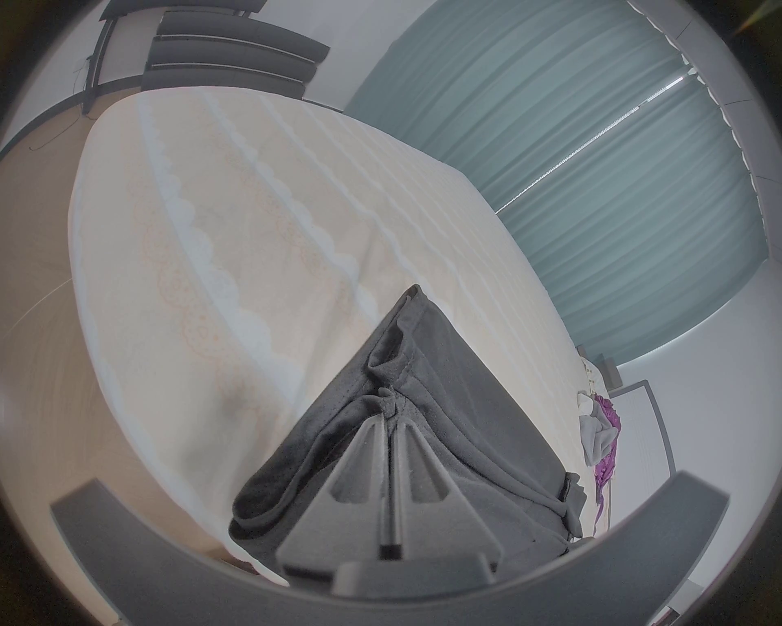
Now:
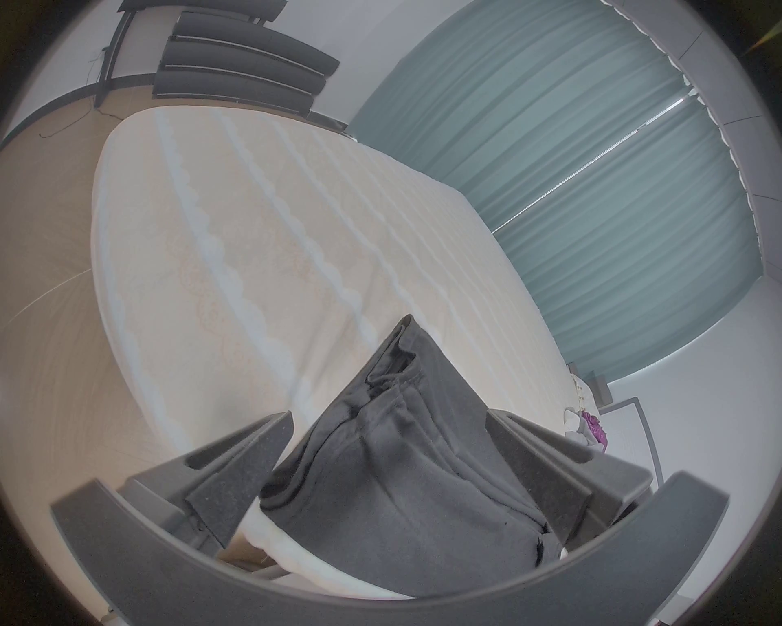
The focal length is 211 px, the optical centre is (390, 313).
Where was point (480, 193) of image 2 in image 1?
[483, 173]
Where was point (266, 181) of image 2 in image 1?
[248, 147]
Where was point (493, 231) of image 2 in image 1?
[496, 211]
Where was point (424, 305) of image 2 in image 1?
[431, 278]
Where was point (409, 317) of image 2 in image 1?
[416, 287]
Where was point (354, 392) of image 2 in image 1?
[352, 376]
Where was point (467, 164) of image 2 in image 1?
[467, 144]
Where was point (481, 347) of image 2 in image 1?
[494, 325]
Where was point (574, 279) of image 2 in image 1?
[581, 260]
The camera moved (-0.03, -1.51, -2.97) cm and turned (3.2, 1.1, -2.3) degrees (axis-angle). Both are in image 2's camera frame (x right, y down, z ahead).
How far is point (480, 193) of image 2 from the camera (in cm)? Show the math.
In image 1: (483, 173)
Lens distortion: too large to triangulate
Depth: about 139.8 cm
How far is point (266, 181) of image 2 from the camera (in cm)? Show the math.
In image 1: (248, 147)
Lens distortion: too large to triangulate
Depth: about 17.3 cm
